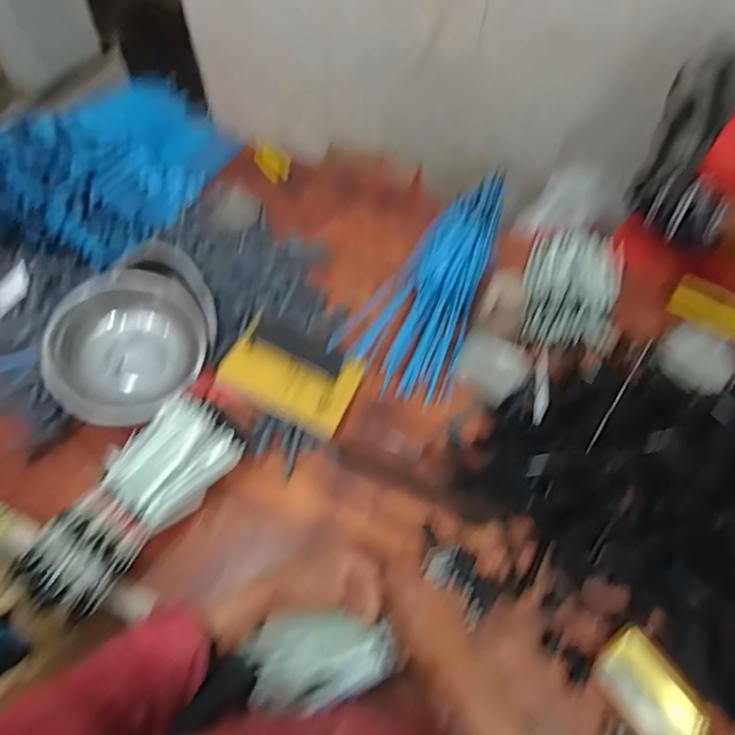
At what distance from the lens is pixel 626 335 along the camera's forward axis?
3.099 feet

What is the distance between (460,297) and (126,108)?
3.164ft

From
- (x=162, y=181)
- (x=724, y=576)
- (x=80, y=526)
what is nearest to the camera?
(x=80, y=526)

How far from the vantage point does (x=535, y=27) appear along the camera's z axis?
65.94 inches

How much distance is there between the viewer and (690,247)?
1.181 metres

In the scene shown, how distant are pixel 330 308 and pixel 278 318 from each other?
10.2 centimetres

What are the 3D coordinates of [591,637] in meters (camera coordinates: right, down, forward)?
(0.309, 0.373, 0.685)

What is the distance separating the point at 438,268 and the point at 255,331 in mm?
345

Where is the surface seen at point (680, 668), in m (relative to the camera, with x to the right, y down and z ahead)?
(0.413, 0.398, 0.657)

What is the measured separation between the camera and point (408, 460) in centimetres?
81.0

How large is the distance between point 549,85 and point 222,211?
4.319 ft

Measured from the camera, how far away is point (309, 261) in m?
1.015

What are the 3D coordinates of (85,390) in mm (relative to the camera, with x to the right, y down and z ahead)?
(-466, 39, 820)

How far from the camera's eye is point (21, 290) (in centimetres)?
92.3

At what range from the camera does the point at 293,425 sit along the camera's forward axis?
82.1 cm

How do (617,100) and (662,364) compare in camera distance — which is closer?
(662,364)

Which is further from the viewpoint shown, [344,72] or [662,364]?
[344,72]

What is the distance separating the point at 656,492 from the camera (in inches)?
29.49

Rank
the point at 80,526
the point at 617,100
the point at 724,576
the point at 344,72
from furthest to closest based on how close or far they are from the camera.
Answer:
the point at 344,72
the point at 617,100
the point at 724,576
the point at 80,526

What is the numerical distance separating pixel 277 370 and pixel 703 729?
2.487 feet

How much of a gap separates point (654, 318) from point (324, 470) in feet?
2.308

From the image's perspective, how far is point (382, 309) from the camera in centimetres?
89.1

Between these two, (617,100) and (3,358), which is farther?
(617,100)
